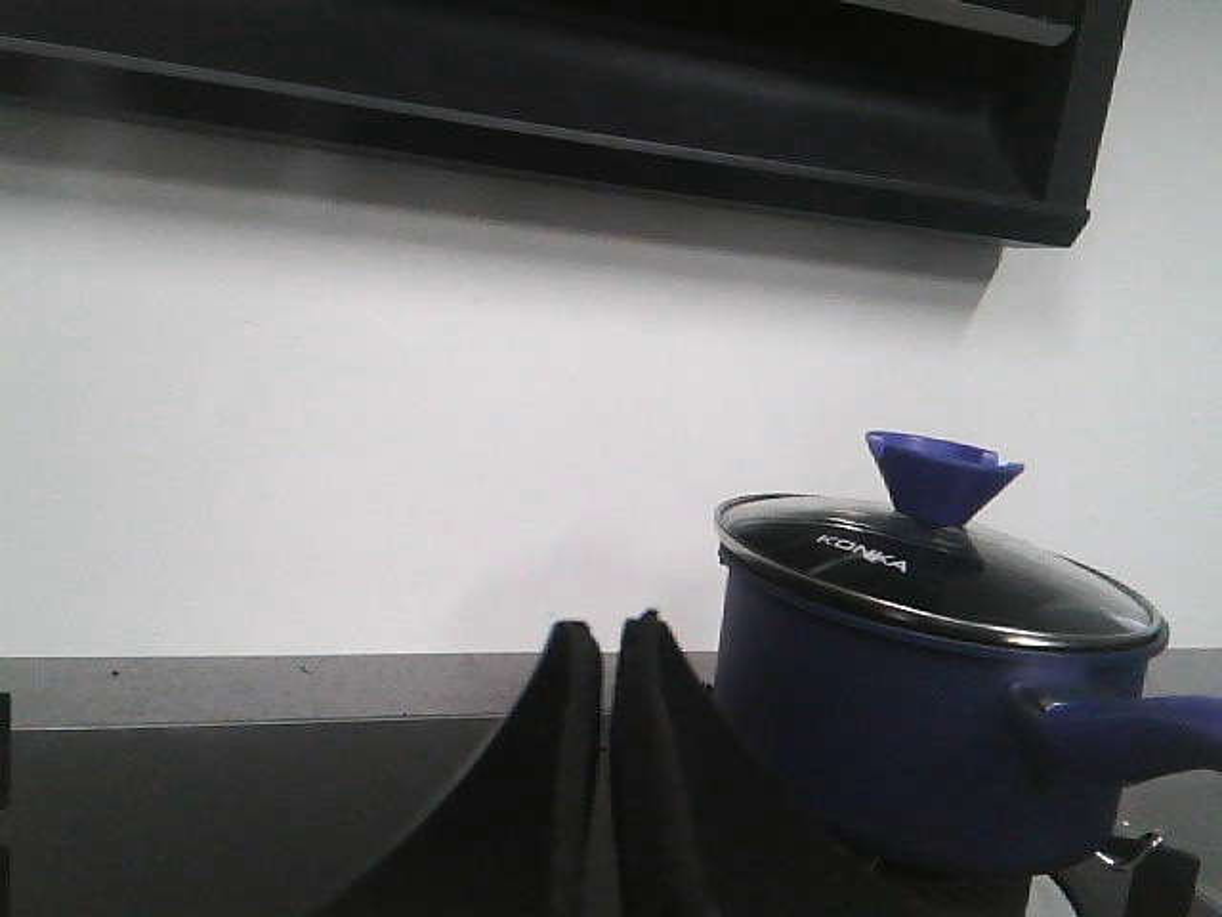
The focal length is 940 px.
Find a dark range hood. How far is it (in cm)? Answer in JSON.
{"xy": [571, 96], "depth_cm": 51.8}
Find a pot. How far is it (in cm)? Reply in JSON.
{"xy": [900, 715], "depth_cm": 31.1}
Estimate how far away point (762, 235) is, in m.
0.616
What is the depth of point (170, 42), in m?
0.448
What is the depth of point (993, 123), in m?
0.606
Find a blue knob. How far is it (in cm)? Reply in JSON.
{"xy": [942, 474], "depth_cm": 35.2}
